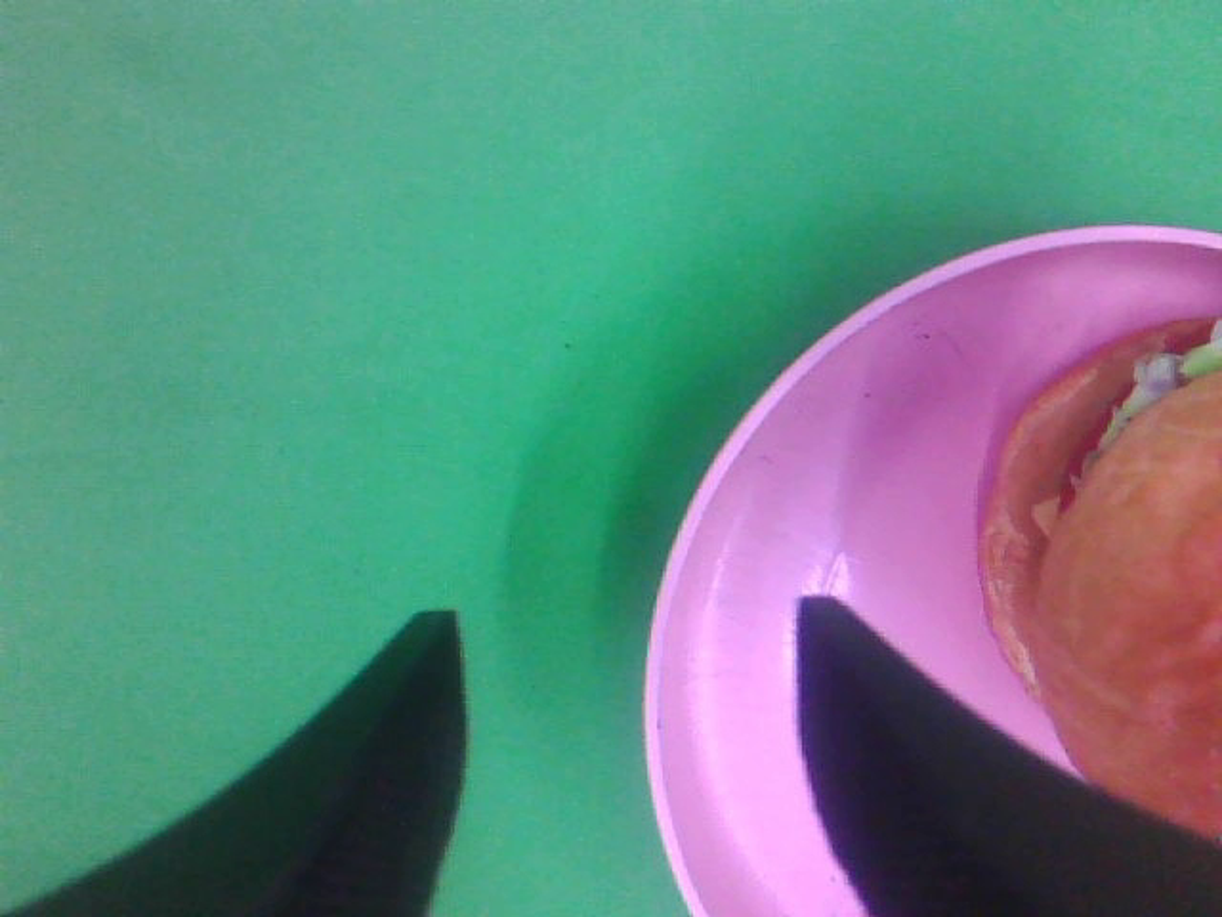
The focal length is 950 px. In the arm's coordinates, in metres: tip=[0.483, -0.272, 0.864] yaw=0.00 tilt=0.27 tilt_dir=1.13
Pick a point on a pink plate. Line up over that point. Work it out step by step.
Pink plate: at (846, 486)
Going straight down, the gripper lands at: (546, 493)
Gap right in the picture ≈ 0.072 m
Gap up in the picture ≈ 0.003 m
Picture right, in the arm's axes = (cos(yaw), sin(yaw)) = (cos(0.00), sin(0.00)) = (1.000, 0.000)
Picture up, in the arm's axes = (-sin(yaw), cos(yaw)) = (0.000, 1.000)
Move = gap right × picture right + gap up × picture up = 0.072 × (1.000, 0.000) + 0.003 × (0.000, 1.000) = (0.072, 0.003) m
Target = tip + move = (0.483, -0.272) + (0.072, 0.003) = (0.555, -0.269) m
Length of the move = √(0.072² + 0.003²) = 0.072 m
Lined up before moving (within 0.02 m)? 0.072 ≥ 0.02, so no
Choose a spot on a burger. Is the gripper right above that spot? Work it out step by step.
Burger: at (1100, 535)
Going straight down, the gripper lands at: (546, 493)
Gap right in the picture ≈ 0.096 m
Gap up in the picture ≈ 0.005 m (as if seen from straight overhead; perspective puts the point's pixel below the landing spot)
Picture right, in the arm's axes = (cos(yaw), sin(yaw)) = (cos(0.00), sin(0.00)) = (1.000, 0.000)
Picture up, in the arm's axes = (-sin(yaw), cos(yaw)) = (0.000, 1.000)
Move = gap right × picture right + gap up × picture up = 0.096 × (1.000, 0.000) + 0.005 × (0.000, 1.000) = (0.096, 0.005) m
Target = tip + move = (0.483, -0.272) + (0.096, 0.005) = (0.579, -0.267) m
Length of the move = √(0.096² + 0.005²) = 0.096 m
Lined up (within 0.02 m)? 0.096 ≥ 0.02, so no
